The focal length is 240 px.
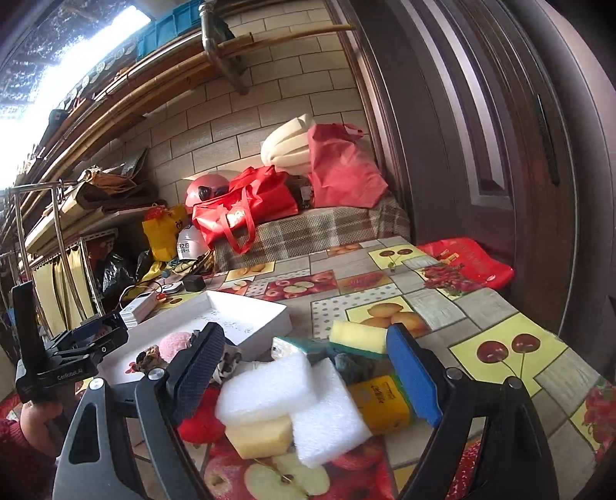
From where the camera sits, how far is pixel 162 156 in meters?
1.107

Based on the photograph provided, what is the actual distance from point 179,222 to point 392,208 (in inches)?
37.41

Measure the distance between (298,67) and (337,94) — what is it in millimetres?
271

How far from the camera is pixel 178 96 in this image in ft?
3.298

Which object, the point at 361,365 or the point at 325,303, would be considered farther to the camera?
the point at 325,303

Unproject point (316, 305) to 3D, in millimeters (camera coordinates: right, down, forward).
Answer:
(21, 79, 420)

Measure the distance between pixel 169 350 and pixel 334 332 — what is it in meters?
0.226

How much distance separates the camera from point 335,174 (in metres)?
0.770

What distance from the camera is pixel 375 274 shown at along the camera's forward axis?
0.485m

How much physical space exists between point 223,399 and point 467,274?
668 mm

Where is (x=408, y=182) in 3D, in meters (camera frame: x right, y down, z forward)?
(0.364, -0.276, 0.751)

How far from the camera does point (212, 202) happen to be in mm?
864

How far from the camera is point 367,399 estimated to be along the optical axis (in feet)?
0.538

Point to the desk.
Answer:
(435, 308)

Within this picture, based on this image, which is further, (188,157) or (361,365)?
(188,157)

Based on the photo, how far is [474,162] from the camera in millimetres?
549

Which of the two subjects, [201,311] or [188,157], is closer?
[201,311]

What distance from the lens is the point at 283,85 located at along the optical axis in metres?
0.991
